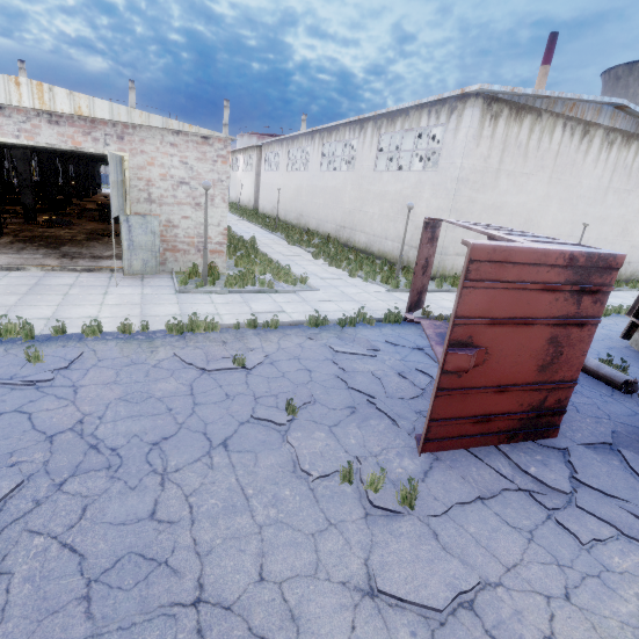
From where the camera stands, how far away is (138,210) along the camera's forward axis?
1287 centimetres

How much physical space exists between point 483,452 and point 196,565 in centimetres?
432

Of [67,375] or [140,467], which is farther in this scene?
[67,375]

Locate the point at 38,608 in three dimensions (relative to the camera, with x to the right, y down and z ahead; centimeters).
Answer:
(-237, 243, 305)

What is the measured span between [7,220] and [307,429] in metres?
23.8

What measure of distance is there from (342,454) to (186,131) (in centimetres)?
1218

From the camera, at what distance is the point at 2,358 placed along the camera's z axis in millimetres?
6504

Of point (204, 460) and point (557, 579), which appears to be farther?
point (204, 460)

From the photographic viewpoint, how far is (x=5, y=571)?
10.7 feet

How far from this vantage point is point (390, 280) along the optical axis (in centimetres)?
1572

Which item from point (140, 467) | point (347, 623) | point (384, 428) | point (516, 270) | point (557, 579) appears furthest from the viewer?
point (384, 428)

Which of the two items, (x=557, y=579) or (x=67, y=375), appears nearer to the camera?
(x=557, y=579)

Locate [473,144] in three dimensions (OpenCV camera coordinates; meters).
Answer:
(6.59, -7.54, 16.20)

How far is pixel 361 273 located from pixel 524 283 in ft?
42.7

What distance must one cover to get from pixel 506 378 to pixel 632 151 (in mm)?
22417

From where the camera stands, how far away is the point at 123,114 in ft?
37.8

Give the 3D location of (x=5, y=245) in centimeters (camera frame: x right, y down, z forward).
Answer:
(-1297, -306, 1457)

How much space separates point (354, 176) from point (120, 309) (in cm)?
1882

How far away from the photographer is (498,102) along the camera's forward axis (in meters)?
16.0

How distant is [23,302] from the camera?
933cm

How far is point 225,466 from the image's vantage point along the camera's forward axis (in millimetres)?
4858

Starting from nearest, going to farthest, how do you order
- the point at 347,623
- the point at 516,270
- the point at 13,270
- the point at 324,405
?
the point at 347,623
the point at 516,270
the point at 324,405
the point at 13,270

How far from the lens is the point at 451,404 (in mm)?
5428
